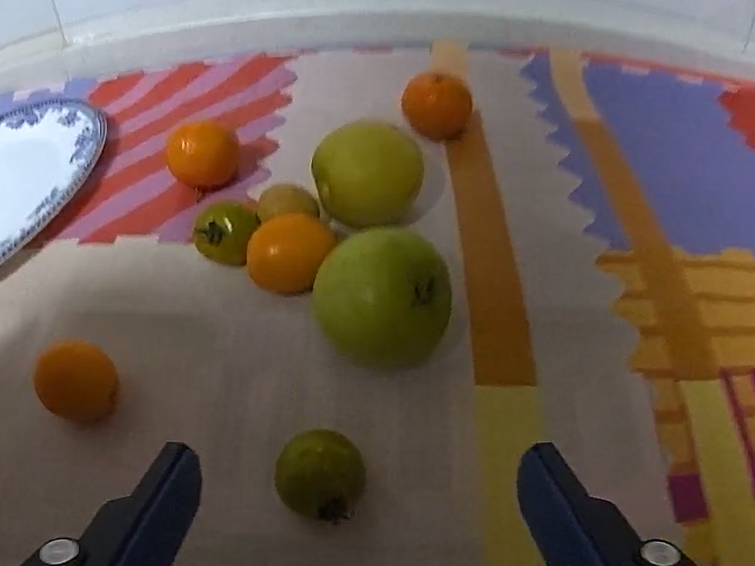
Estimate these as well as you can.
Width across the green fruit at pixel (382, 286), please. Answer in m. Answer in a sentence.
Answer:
The green fruit at pixel (382, 286) is roughly 0.047 m across.
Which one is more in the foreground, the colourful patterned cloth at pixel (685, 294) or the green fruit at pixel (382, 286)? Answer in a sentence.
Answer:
Of the colourful patterned cloth at pixel (685, 294) and the green fruit at pixel (382, 286), the camera is closer to the green fruit.
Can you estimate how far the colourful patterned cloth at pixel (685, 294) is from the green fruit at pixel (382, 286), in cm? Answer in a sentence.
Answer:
The Euclidean distance from the green fruit at pixel (382, 286) to the colourful patterned cloth at pixel (685, 294) measures 15.2 cm.
